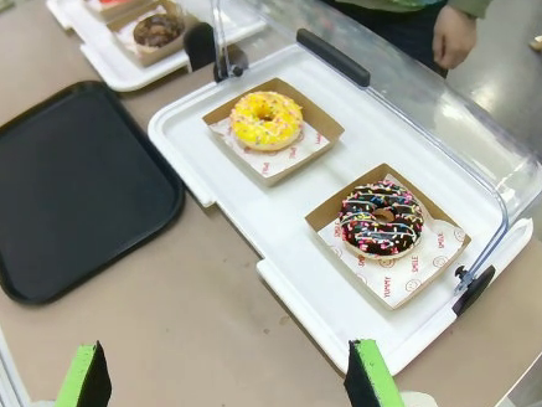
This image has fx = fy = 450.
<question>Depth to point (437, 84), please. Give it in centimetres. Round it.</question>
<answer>About 40 cm.</answer>
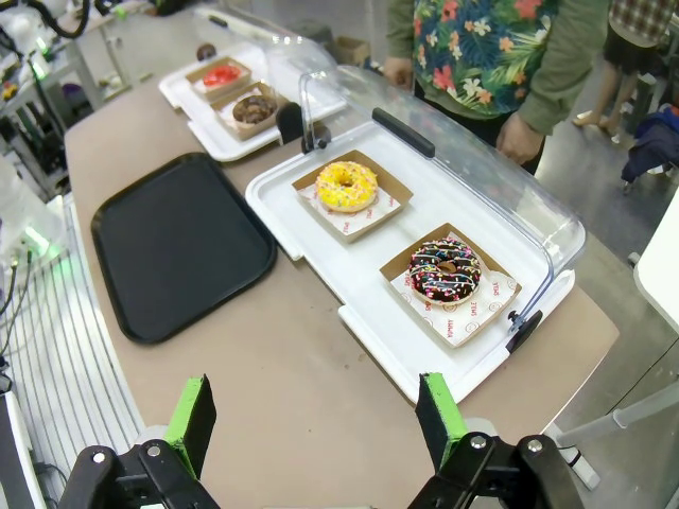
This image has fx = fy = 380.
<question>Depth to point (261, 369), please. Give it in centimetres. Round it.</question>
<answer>About 46 cm.</answer>
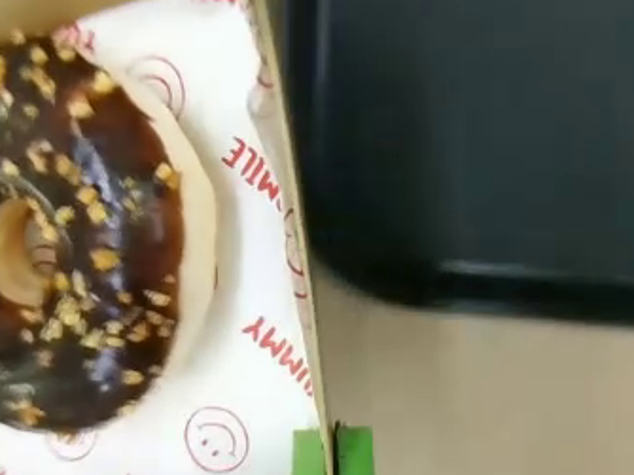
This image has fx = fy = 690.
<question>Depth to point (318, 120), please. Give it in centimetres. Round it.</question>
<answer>About 27 cm.</answer>
